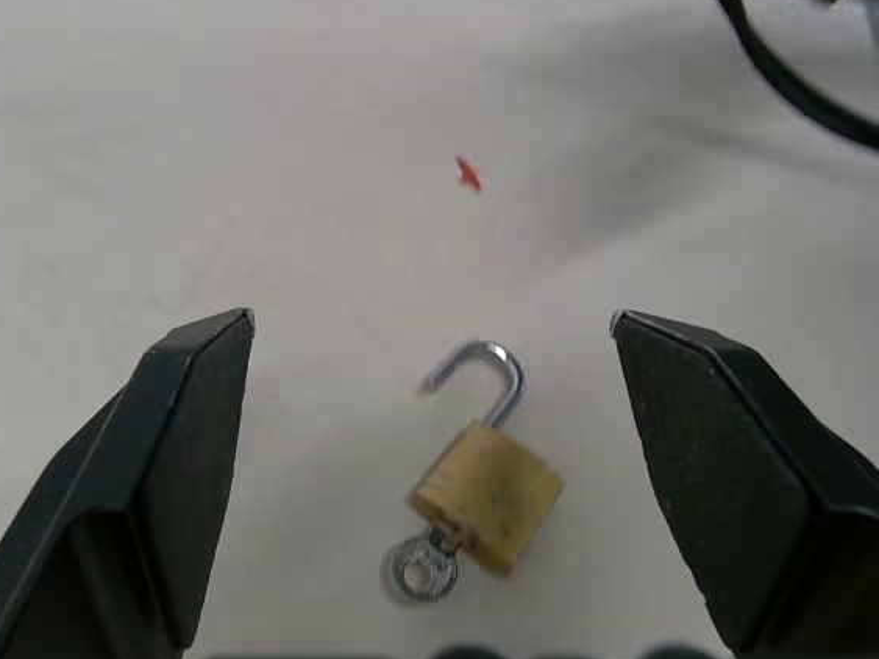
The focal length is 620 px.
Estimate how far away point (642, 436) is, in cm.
9.2
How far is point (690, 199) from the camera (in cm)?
20.0
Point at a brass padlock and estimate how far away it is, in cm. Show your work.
Pixel: (484, 497)
Opposite edges: (433, 467), (560, 494)
Apparent span = sqrt((560 - 433)**2 + (494 - 467)**2) = 130 px
True span ~ 2.7 cm
Depth = focal length * true span / apparent span = 620 * 2.7 / 130 = 12.9 cm
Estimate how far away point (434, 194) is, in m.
0.178
